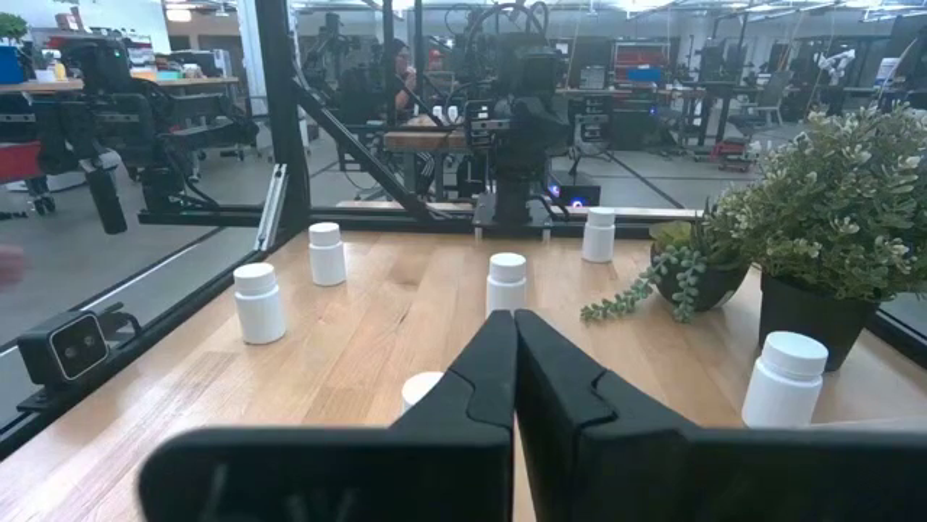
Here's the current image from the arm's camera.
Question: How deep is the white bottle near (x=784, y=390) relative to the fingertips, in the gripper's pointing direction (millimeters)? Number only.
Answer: 173

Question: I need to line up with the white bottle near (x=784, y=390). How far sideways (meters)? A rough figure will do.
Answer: right by 0.21

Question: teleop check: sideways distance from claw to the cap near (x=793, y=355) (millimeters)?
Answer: right by 211

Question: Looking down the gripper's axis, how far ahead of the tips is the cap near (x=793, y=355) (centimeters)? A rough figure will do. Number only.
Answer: 18

